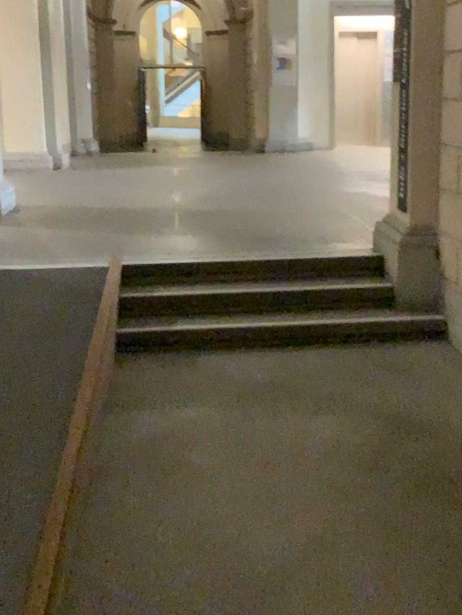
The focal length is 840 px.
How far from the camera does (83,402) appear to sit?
3748 mm

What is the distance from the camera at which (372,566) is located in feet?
9.31

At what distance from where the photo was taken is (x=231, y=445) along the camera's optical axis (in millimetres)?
3776

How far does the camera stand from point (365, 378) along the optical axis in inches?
181

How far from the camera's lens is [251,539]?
302 cm

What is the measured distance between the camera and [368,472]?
3.48m

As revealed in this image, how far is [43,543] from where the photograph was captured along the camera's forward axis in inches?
110

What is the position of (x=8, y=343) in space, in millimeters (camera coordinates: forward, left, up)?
(4333, 1127, -180)

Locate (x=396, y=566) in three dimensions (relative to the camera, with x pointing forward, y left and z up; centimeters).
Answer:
(283, -55, -85)

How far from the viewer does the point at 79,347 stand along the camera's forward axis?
4.29 m

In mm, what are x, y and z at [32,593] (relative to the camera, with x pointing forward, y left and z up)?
(2541, 574, -826)

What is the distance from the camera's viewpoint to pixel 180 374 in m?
4.71
